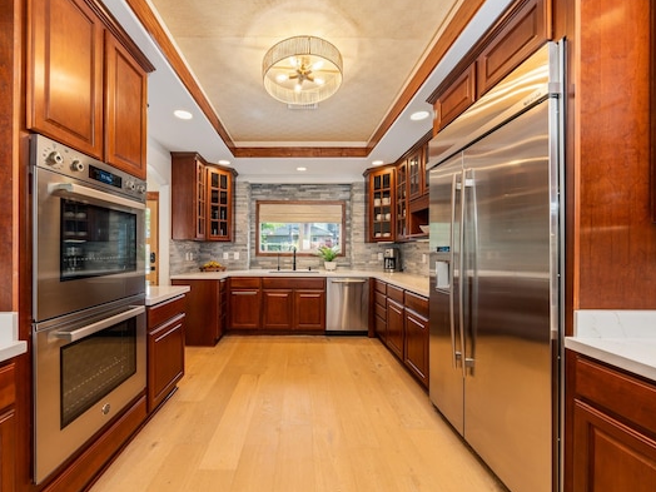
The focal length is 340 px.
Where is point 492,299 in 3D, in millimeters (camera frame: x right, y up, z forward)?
(826, -276, 1791)

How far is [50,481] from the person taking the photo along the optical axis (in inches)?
51.1

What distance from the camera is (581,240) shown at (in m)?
1.38

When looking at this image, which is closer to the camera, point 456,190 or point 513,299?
point 513,299

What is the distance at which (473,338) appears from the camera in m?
1.95

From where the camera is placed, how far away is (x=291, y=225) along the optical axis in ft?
17.7

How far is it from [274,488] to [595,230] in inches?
71.3

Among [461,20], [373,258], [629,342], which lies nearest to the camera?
[629,342]

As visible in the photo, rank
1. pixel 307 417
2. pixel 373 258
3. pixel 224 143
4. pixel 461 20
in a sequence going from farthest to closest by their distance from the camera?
pixel 373 258 > pixel 224 143 > pixel 307 417 > pixel 461 20

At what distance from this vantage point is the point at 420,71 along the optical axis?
256cm

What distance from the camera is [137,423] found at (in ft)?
6.48

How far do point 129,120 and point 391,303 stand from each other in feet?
9.77

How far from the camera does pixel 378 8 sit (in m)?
2.03

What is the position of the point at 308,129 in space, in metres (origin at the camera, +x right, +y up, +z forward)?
(-0.24, 1.33, 3.87)

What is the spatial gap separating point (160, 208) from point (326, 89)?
268cm

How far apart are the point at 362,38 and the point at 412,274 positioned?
309 centimetres

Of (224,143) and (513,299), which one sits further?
(224,143)

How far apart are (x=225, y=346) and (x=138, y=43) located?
3153 millimetres

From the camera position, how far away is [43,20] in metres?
1.27

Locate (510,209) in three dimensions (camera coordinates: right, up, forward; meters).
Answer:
(0.85, 0.17, 1.68)

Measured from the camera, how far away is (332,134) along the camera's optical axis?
404 cm

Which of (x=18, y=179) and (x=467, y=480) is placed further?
(x=467, y=480)

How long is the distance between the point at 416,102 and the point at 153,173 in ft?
9.64
